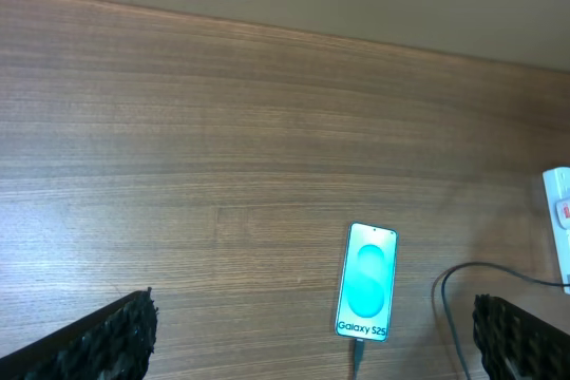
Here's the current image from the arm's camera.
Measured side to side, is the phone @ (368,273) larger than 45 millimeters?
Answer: Yes
